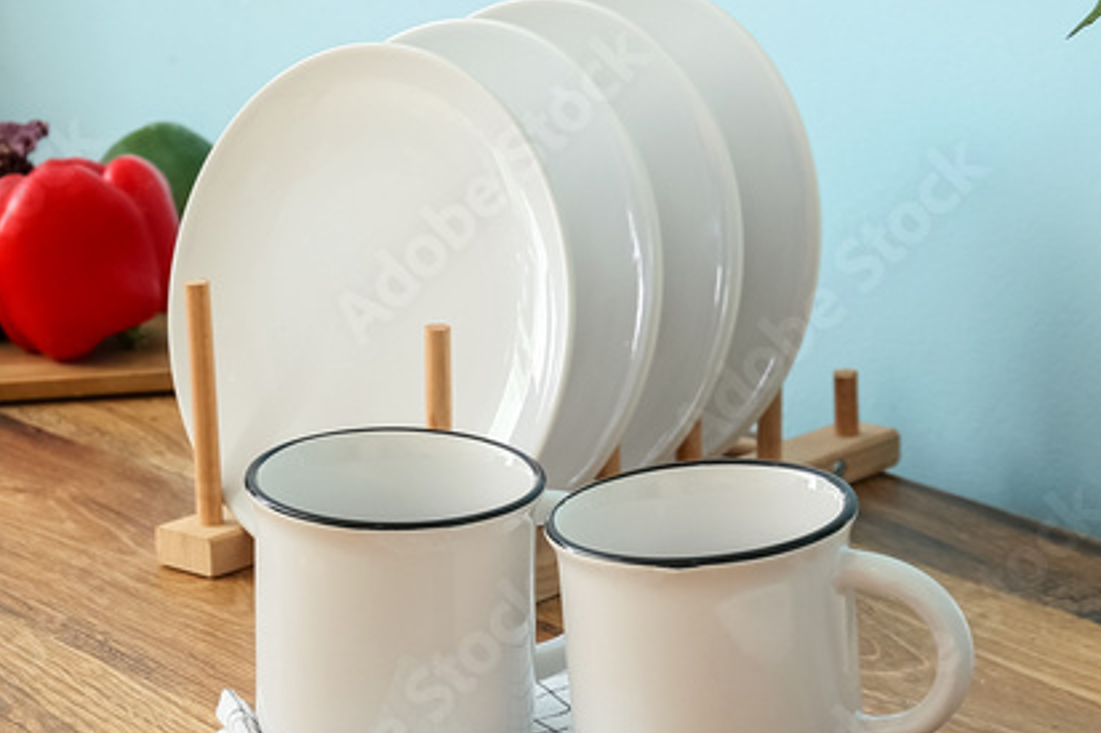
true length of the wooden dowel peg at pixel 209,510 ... 0.10 m.
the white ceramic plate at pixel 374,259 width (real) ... 0.18 m.
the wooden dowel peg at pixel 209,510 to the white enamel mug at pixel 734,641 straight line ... 0.29 m.
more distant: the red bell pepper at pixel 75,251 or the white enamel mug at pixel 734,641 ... The red bell pepper.
